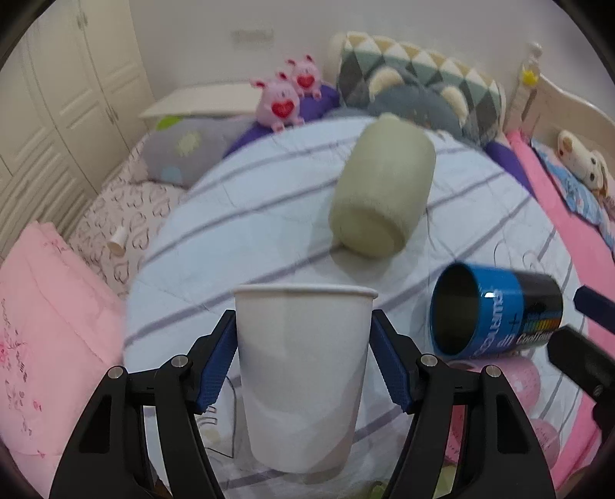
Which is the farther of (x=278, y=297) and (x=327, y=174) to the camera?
(x=327, y=174)

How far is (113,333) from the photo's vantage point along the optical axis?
14.22 inches

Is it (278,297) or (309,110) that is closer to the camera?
(278,297)

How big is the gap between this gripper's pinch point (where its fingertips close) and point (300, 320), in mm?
45

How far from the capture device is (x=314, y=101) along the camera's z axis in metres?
0.634

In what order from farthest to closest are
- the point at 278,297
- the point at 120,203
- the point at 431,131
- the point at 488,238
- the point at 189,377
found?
the point at 120,203, the point at 431,131, the point at 488,238, the point at 278,297, the point at 189,377

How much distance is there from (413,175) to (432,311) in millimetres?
102

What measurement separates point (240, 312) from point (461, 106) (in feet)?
2.919

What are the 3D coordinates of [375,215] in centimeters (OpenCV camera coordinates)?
(4.5, -2.3, 14.0)

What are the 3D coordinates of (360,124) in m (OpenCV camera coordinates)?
(0.083, -0.184, 0.297)

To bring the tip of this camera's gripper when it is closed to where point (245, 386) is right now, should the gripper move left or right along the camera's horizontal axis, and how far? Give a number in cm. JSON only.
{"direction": "left", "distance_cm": 2.6}

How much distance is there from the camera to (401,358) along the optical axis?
0.247 feet

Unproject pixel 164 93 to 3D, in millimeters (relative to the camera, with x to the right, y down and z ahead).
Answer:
(-1001, -1156, 1206)

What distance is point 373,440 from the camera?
0.361 feet

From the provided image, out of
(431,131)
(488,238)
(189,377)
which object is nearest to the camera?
(189,377)

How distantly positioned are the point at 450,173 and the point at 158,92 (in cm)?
191.5

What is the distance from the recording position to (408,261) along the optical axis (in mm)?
180

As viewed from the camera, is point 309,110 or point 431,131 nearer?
point 431,131

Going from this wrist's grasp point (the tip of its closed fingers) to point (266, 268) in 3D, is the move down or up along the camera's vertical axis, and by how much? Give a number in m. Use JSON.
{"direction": "up", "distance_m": 0.022}

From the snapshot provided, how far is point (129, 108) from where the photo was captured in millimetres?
1092

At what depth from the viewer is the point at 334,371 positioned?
8.5cm

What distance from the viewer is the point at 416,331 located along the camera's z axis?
0.149 meters

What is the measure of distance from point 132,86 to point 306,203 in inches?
71.42

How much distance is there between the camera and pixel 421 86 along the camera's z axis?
1.860ft

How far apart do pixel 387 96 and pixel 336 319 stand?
0.799 m

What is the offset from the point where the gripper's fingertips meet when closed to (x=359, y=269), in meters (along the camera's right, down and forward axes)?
(0.044, -0.022, 0.046)

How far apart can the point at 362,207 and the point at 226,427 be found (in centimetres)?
16.6
